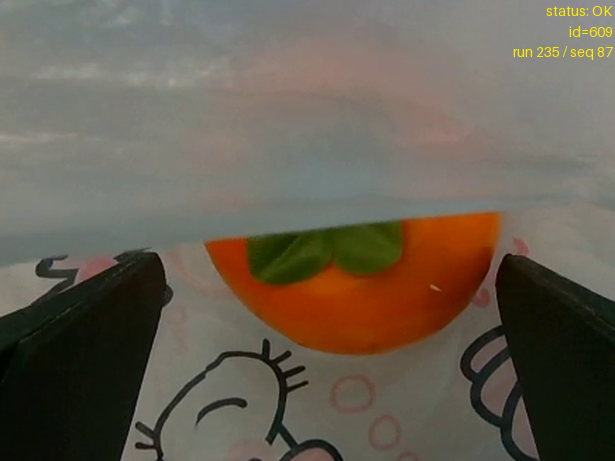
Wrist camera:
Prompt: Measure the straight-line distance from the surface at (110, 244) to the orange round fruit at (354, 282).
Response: about 0.11 metres

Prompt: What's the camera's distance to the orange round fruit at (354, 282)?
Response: about 0.13 metres

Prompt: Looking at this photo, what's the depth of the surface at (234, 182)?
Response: about 0.19 metres

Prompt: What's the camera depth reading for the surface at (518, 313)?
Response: about 0.13 metres

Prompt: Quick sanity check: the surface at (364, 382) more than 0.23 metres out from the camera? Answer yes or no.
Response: no

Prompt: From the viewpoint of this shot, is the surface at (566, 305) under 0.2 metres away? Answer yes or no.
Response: yes

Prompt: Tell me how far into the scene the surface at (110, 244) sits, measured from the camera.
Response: about 0.20 metres

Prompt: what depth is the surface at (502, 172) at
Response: about 0.17 metres

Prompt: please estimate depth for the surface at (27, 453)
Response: about 0.09 metres

